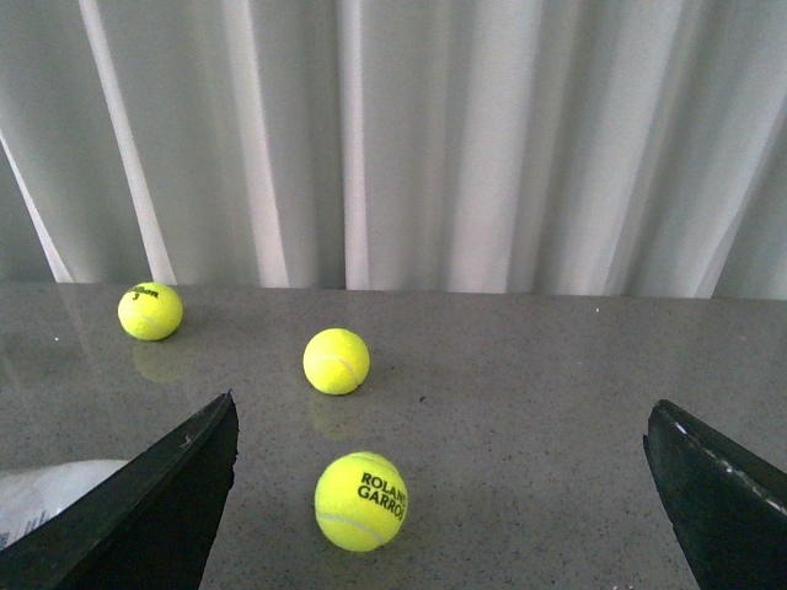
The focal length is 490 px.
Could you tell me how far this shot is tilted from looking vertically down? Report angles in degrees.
61
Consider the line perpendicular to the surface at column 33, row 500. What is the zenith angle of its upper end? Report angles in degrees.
22
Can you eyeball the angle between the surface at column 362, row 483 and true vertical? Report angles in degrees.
80
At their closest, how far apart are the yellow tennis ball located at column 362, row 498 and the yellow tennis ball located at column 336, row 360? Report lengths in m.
0.130
